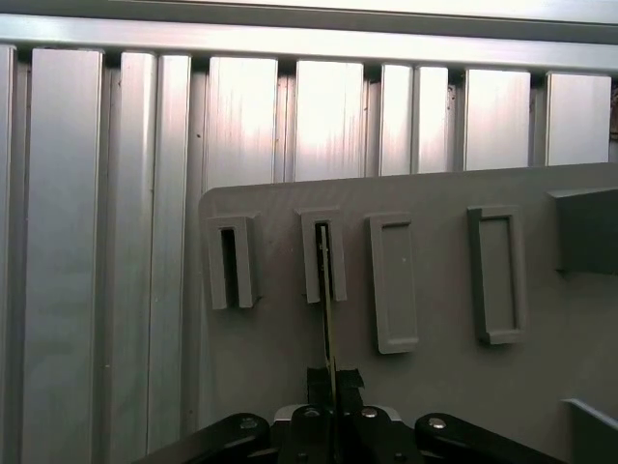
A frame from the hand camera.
I'm trying to tell which is farther from the camera, pixel (261, 444) or pixel (156, 160).

Pixel (156, 160).

the camera and the ribbed aluminium tabletop near (77, 242) more than 40 cm apart?

No.

Give the depth of pixel (517, 74) relative to the camera.

17.8 cm.

